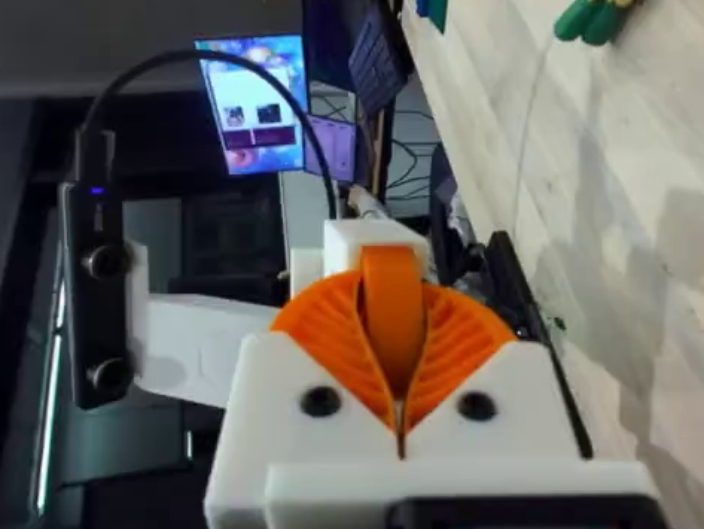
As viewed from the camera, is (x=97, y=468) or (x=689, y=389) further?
(x=97, y=468)

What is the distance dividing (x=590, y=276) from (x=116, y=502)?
1.217 meters

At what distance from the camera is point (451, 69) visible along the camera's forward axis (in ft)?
1.905

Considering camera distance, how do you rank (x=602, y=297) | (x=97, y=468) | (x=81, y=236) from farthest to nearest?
(x=97, y=468) → (x=602, y=297) → (x=81, y=236)

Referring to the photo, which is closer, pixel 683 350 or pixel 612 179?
pixel 683 350

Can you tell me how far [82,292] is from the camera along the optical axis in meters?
0.300

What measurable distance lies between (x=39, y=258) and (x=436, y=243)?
2.101 meters

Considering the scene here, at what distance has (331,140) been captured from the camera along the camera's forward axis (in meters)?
2.221

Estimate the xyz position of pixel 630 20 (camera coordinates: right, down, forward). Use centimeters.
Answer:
(14.7, -12.9, 27.6)

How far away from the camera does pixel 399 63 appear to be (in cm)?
84.7

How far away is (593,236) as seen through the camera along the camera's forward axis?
13.21 inches

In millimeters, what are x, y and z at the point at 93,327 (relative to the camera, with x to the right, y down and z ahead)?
(-140, 34, 307)

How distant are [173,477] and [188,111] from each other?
2445 millimetres

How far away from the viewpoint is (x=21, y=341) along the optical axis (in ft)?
7.934

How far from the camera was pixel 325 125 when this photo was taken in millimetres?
2157

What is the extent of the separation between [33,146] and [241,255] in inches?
44.41

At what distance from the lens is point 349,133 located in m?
2.143
